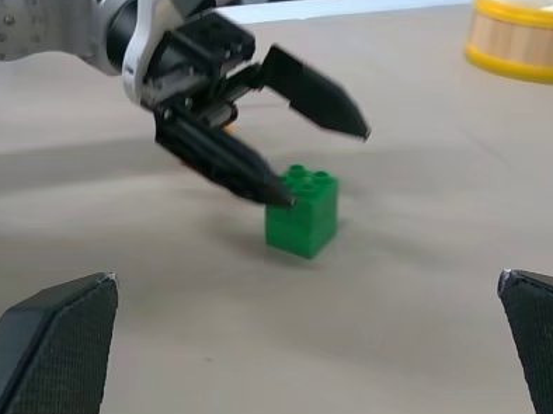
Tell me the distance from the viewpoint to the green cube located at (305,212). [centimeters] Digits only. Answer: 28.8
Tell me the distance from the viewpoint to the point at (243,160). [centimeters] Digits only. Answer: 25.8
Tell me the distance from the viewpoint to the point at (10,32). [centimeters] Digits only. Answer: 29.4
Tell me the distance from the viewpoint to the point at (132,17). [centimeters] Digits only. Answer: 28.9
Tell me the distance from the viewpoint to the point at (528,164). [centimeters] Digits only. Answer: 39.4
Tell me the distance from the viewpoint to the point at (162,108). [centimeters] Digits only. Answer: 27.0
